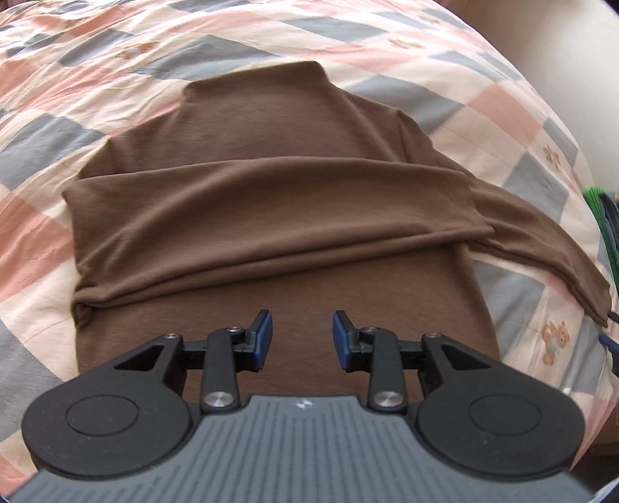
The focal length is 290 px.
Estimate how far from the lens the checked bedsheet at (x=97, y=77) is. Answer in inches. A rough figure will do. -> ~12 inches
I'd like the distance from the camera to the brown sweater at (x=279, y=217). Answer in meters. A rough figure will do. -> ~0.24 meters
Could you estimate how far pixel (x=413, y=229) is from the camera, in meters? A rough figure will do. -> ~0.25 meters
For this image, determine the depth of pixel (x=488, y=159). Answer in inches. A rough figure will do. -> ~14 inches
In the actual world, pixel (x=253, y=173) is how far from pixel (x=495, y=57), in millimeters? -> ~877 millimeters
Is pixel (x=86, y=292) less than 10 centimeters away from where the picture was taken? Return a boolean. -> false
